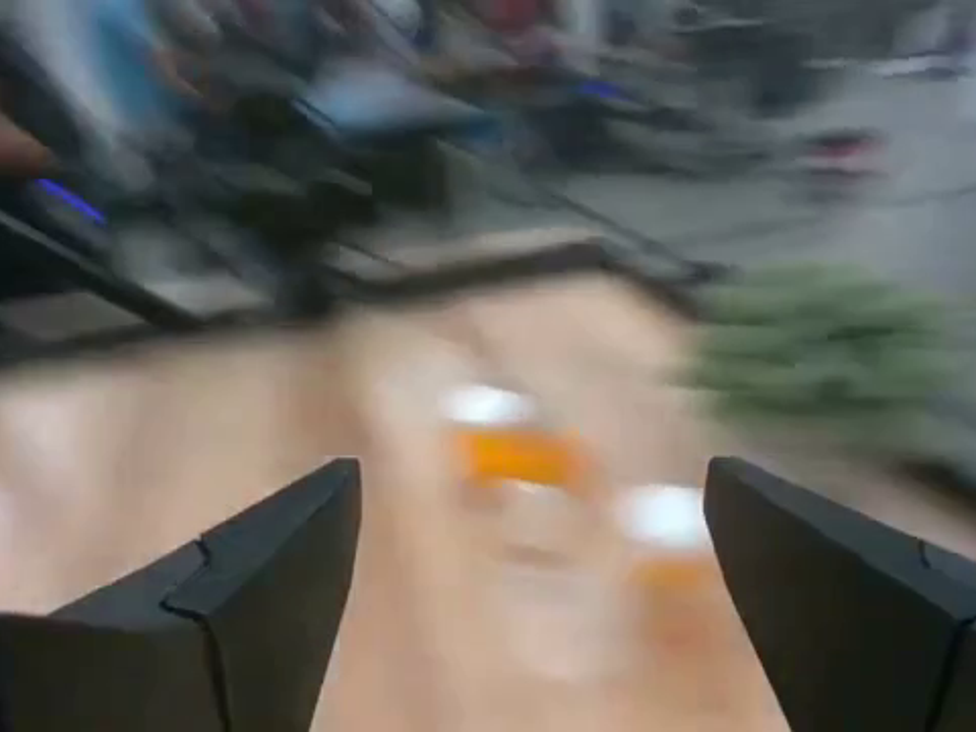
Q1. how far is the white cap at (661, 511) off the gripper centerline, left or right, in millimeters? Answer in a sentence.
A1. The left/right displacement of the white cap at (661, 511) relative to the tool tip is 79 millimeters right.

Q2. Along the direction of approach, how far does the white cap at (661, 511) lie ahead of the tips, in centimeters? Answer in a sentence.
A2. Only counting the approach direction, the white cap at (661, 511) is forward of the fingertip plane by 17.6 centimeters.

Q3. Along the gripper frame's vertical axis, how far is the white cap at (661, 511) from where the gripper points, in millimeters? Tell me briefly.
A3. Move the gripper 118 millimeters down.

